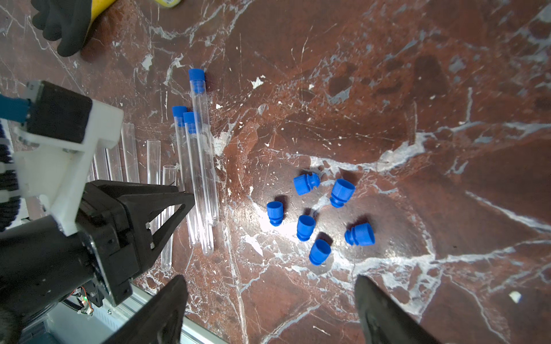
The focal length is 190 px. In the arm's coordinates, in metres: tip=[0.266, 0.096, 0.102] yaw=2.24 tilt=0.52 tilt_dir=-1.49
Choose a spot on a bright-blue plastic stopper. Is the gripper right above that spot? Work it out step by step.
Bright-blue plastic stopper: at (307, 222)
Spot straight below the gripper: (314, 212)
Gap right in the image ≈ -0.004 m
Gap up in the image ≈ -0.005 m
Image right, in the arm's axes = (cos(yaw), sin(yaw)) = (cos(2.24), sin(2.24)) = (-0.620, 0.784)
Image up, in the arm's axes = (-sin(yaw), cos(yaw)) = (-0.784, -0.620)
Move = gap right × image right + gap up × image up = -0.004 × (-0.620, 0.784) + (-0.005) × (-0.784, -0.620) = (0.006, 0.000) m
New position = tip + move = (0.266, 0.096) + (0.006, 0.000) = (0.272, 0.096) m
Length of the move = √(0.006² + 0.000²) = 0.006 m
Lined up (within 0.02 m)? 0.006 < 0.02, so yes
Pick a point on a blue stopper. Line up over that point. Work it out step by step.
Blue stopper: at (343, 188)
Spot straight below the gripper: (314, 212)
Gap right in the image ≈ 0.024 m
Gap up in the image ≈ 0.029 m
Image right, in the arm's axes = (cos(yaw), sin(yaw)) = (cos(2.24), sin(2.24)) = (-0.620, 0.784)
Image up, in the arm's axes = (-sin(yaw), cos(yaw)) = (-0.784, -0.620)
Move = gap right × image right + gap up × image up = 0.024 × (-0.620, 0.784) + 0.029 × (-0.784, -0.620) = (-0.038, 0.001) m
New position = tip + move = (0.266, 0.096) + (-0.038, 0.001) = (0.228, 0.097) m
Length of the move = √((-0.038)² + 0.001²) = 0.038 m
Lined up already (within 0.02 m)? 0.038 ≥ 0.02, so no
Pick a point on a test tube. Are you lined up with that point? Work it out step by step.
Test tube: at (196, 73)
Spot straight below the gripper: (314, 212)
Gap right in the image ≈ -0.122 m
Gap up in the image ≈ 0.123 m
Image right, in the arm's axes = (cos(yaw), sin(yaw)) = (cos(2.24), sin(2.24)) = (-0.620, 0.784)
Image up, in the arm's axes = (-sin(yaw), cos(yaw)) = (-0.784, -0.620)
Move = gap right × image right + gap up × image up = -0.122 × (-0.620, 0.784) + 0.123 × (-0.784, -0.620) = (-0.021, -0.172) m
New position = tip + move = (0.266, 0.096) + (-0.021, -0.172) = (0.245, -0.076) m
Length of the move = √((-0.021)² + (-0.172)²) = 0.173 m
Lined up (within 0.02 m)? 0.173 ≥ 0.02, so no
